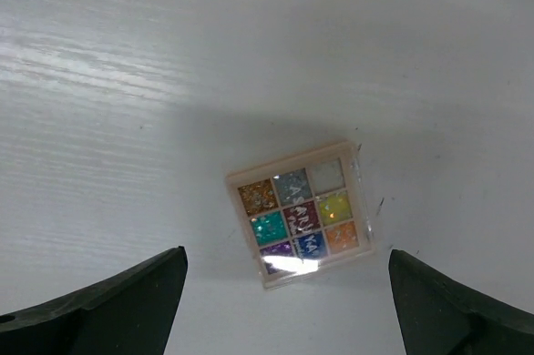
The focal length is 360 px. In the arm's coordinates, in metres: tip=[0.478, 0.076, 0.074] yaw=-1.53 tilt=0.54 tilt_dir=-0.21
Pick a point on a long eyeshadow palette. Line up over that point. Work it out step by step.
Long eyeshadow palette: pixel (298, 204)
Where the gripper would land: (275, 213)
Gap right in the image ≈ 0.012 m
Gap up in the image ≈ 0.006 m
Image right, in the arm's axes = (cos(yaw), sin(yaw)) = (cos(-1.53), sin(-1.53)) = (0.041, -0.999)
Image up, in the arm's axes = (-sin(yaw), cos(yaw)) = (0.999, 0.041)
Move = gap right × image right + gap up × image up = 0.012 × (0.041, -0.999) + 0.006 × (0.999, 0.041) = (0.006, -0.012) m
Goal = tip + move = (0.478, 0.076) + (0.006, -0.012) = (0.484, 0.064) m
Distance to move = √(0.006² + (-0.012)²) = 0.013 m
Lined up to begin with (within 0.02 m)? 0.013 < 0.02, so yes
